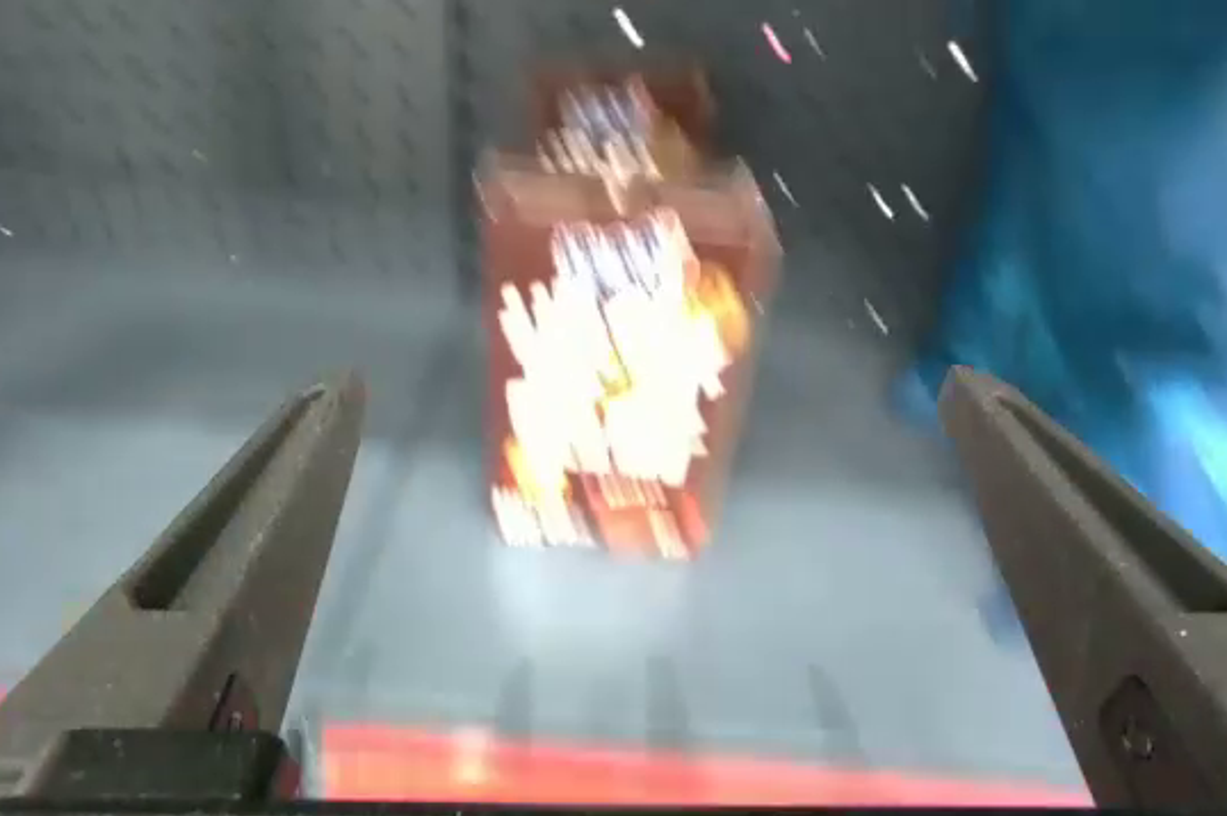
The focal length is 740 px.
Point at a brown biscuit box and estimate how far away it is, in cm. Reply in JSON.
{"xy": [632, 263], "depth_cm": 24.0}
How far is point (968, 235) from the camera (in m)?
0.434
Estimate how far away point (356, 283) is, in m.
0.482
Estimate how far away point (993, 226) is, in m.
0.410
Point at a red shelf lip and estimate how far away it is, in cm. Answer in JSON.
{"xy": [384, 762], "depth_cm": 24.5}
